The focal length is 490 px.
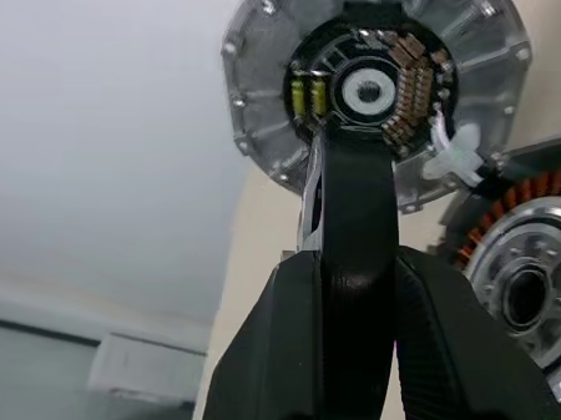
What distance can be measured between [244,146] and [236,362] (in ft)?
0.363

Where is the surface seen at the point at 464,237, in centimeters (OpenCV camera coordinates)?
(6.5, 1.0, 17.2)

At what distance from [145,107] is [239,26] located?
0.829 meters

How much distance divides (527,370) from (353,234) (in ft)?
0.128

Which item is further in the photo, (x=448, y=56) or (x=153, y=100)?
(x=153, y=100)

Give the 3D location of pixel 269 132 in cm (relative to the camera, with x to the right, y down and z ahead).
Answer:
(-0.3, -2.6, 16.7)

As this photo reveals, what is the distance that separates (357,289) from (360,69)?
87 mm

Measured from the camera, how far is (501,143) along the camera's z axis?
154mm

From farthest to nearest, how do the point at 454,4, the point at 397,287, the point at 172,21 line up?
the point at 172,21 > the point at 454,4 > the point at 397,287

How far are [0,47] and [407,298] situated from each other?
0.967 m

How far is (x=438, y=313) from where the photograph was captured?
69mm

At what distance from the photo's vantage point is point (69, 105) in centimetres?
93.6

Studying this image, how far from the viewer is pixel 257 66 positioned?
0.497ft

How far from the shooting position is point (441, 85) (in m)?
0.150

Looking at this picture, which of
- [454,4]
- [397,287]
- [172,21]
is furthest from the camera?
[172,21]

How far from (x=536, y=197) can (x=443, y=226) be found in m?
0.037

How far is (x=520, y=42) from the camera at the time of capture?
13.2 centimetres

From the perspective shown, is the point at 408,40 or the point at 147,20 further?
the point at 147,20

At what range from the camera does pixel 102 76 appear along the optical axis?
880 millimetres

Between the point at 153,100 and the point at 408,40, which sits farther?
the point at 153,100

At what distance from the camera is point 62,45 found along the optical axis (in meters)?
0.838

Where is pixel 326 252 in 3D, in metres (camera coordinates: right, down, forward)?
(0.008, 0.008, 0.089)

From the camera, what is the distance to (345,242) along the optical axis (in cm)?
9.2
